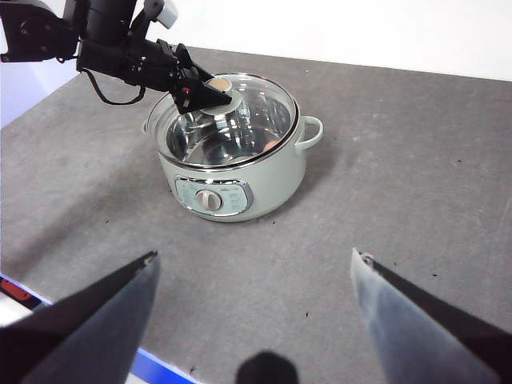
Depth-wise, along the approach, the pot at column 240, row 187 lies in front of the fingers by 37.1 centimetres.
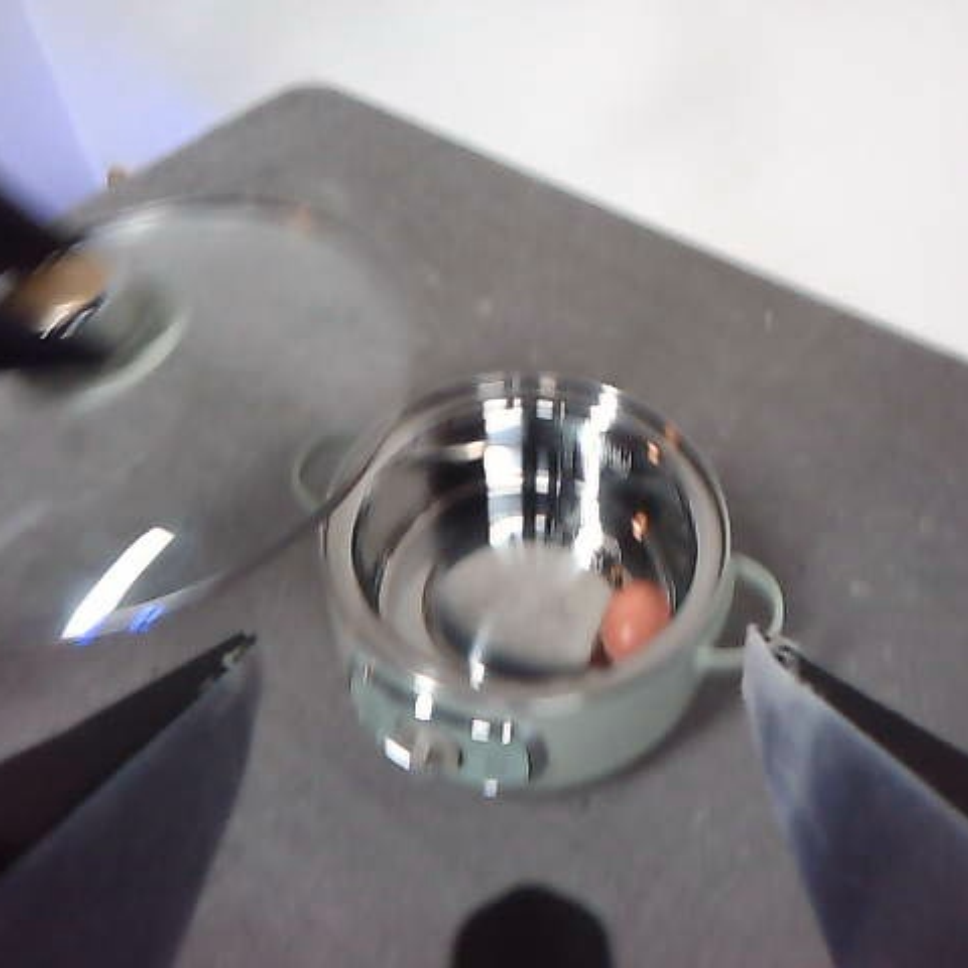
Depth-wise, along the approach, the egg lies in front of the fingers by 36.4 centimetres.
